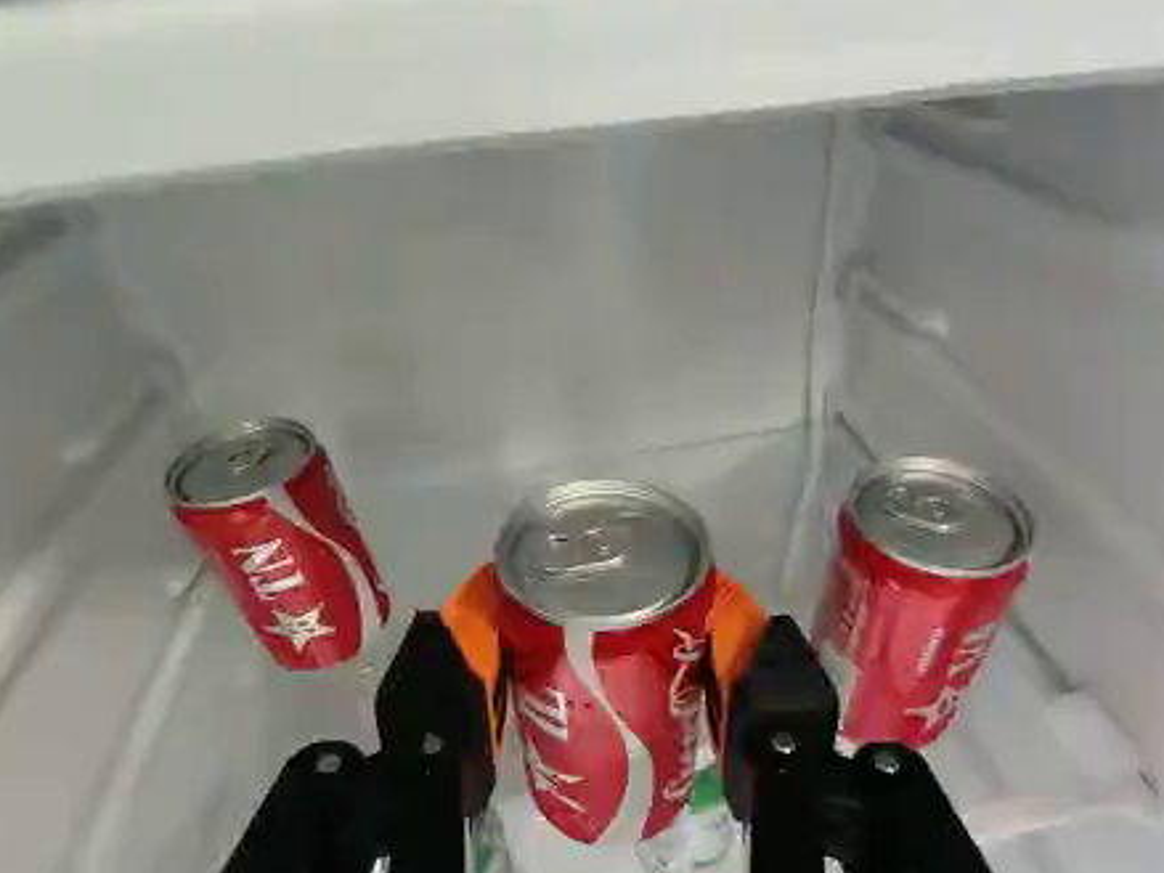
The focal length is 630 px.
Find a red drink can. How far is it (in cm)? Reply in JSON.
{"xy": [603, 563], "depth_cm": 15.7}
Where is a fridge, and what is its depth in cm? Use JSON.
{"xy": [775, 165], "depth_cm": 34.0}
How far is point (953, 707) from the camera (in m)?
0.228
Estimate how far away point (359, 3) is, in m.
0.058
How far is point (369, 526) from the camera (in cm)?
40.7
